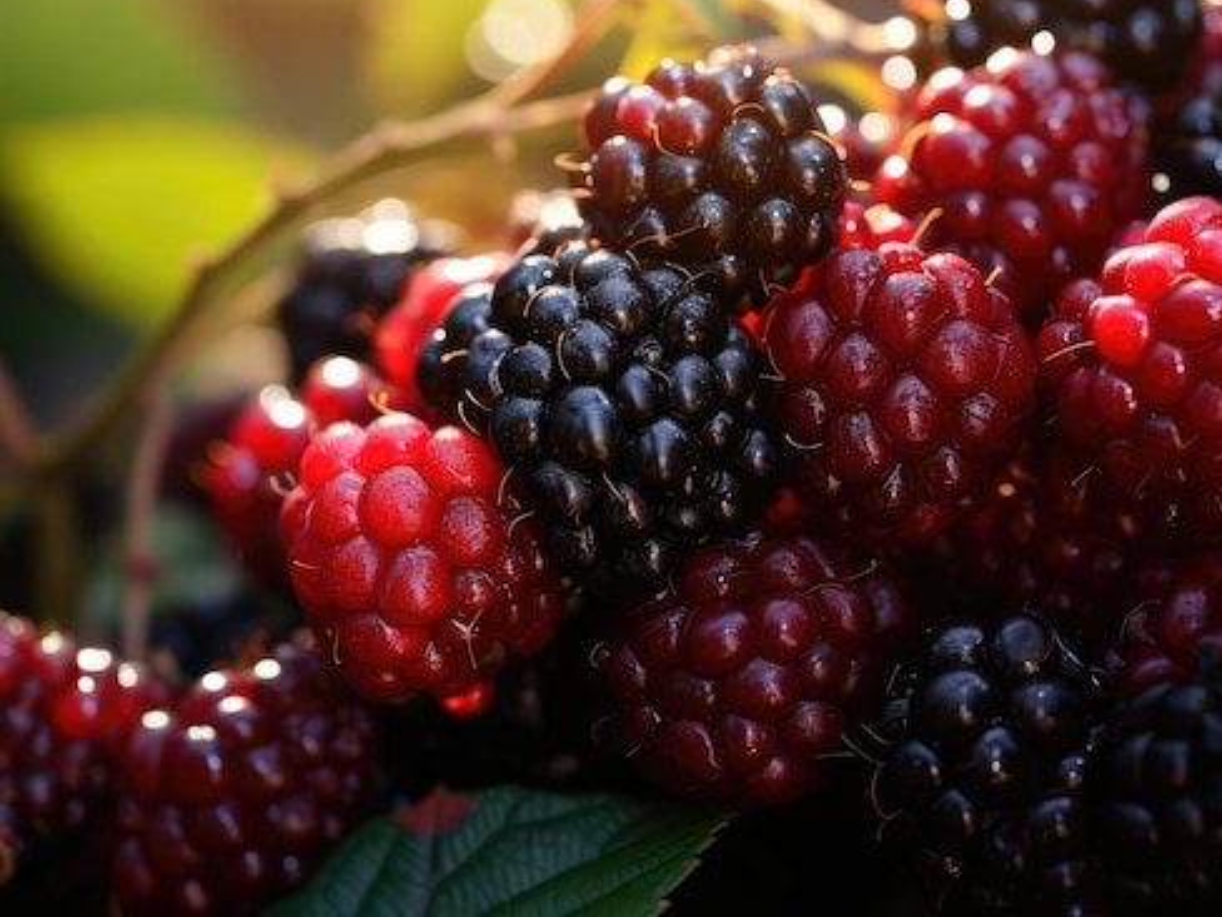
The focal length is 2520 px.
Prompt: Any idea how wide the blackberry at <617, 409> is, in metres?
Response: 0.019 m

